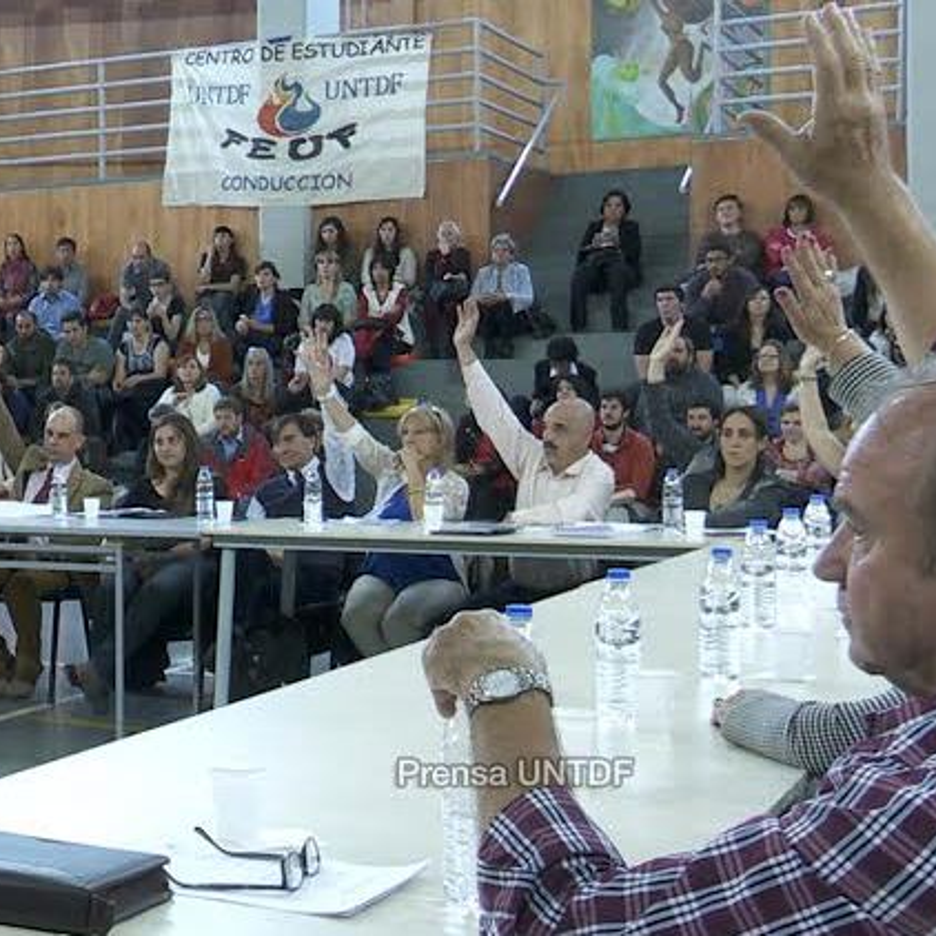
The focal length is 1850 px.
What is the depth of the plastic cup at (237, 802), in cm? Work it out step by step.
Edge pixels: (236, 766), (240, 848)
Physical size ≈ 8.2 cm
Size in the image = √((240 - 236)² + (848 - 766)²) = 82 px
Depth = focal length · physical size / size in the image = 1850 · 8.2 / 82 = 185.0 cm
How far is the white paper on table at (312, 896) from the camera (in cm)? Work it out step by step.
Edge pixels: (168, 869), (414, 879)
Physical size ≈ 23.4 cm
Size in the image = √((414 - 168)² + (879 - 869)²) = 246 px
Depth = focal length · physical size / size in the image = 1850 · 23.4 / 246 = 176.0 cm
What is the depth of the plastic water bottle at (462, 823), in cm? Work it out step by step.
Edge pixels: (455, 715), (463, 935)
Physical size ≈ 21.4 cm
Size in the image = √((463 - 455)² + (935 - 715)²) = 220 px
Depth = focal length · physical size / size in the image = 1850 · 21.4 / 220 = 180.0 cm
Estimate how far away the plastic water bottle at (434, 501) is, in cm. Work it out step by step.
Edge pixels: (432, 470), (434, 531)
Physical size ≈ 20.4 cm
Size in the image = √((434 - 432)² + (531 - 470)²) = 61 px
Depth = focal length · physical size / size in the image = 1850 · 20.4 / 61 = 618.7 cm
